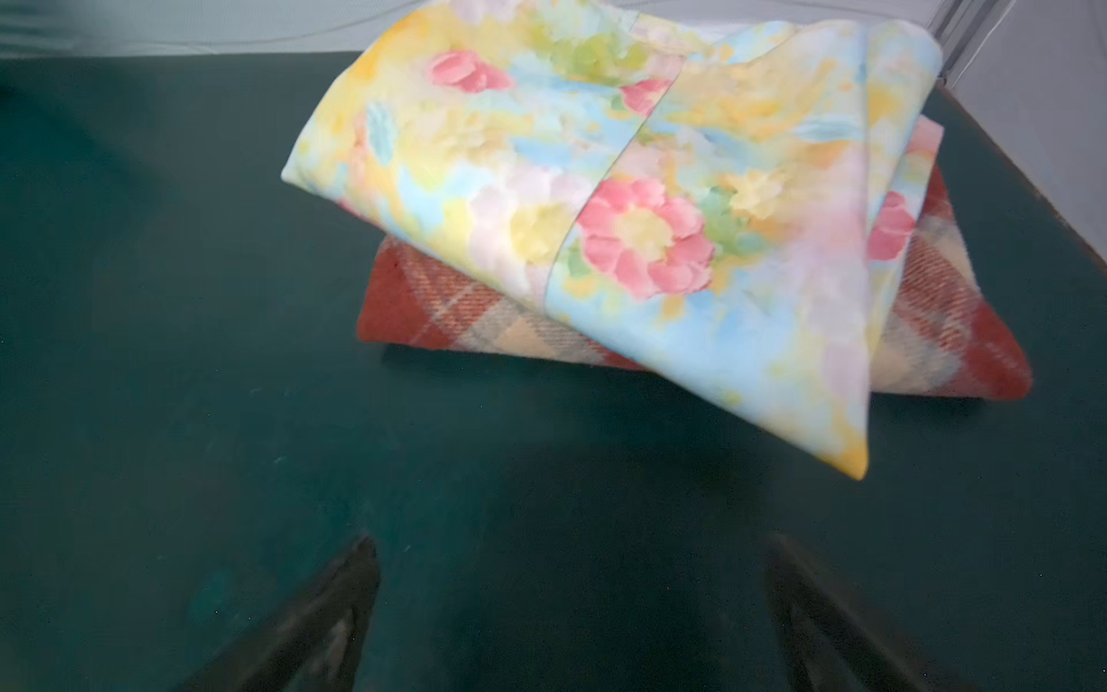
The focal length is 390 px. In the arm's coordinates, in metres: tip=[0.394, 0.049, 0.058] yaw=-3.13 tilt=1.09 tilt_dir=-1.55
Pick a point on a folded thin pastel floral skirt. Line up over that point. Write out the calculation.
Folded thin pastel floral skirt: pixel (659, 240)
Spot straight below the gripper: (565, 582)
Gap right in the picture: about 0.033 m
Gap up in the picture: about 0.084 m
Picture right, in the arm's axes = (cos(yaw), sin(yaw)) = (cos(-3.13), sin(-3.13)) = (-1.000, -0.012)
Picture up, in the arm's axes = (-sin(yaw), cos(yaw)) = (0.012, -1.000)
Move = gap right * picture right + gap up * picture up = 0.033 * (-1.000, -0.012) + 0.084 * (0.012, -1.000) = (-0.032, -0.084) m
Target = tip + move = (0.394, 0.049) + (-0.032, -0.084) = (0.362, -0.035) m
Distance to move = sqrt((-0.032)^2 + (-0.084)^2) = 0.090 m
Lined up already (within 0.02 m)? 0.090 >= 0.02, so no
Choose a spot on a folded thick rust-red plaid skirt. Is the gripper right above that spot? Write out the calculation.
Folded thick rust-red plaid skirt: pixel (479, 318)
Spot straight below the gripper: (565, 582)
Gap right in the picture: about -0.034 m
Gap up in the picture: about 0.086 m
Picture right, in the arm's axes = (cos(yaw), sin(yaw)) = (cos(-3.13), sin(-3.13)) = (-1.000, -0.012)
Picture up, in the arm's axes = (-sin(yaw), cos(yaw)) = (0.012, -1.000)
Move = gap right * picture right + gap up * picture up = -0.034 * (-1.000, -0.012) + 0.086 * (0.012, -1.000) = (0.035, -0.086) m
Target = tip + move = (0.394, 0.049) + (0.035, -0.086) = (0.429, -0.037) m
Distance to move = sqrt(0.035^2 + (-0.086)^2) = 0.093 m
Lined up (within 0.02 m)? 0.093 >= 0.02, so no
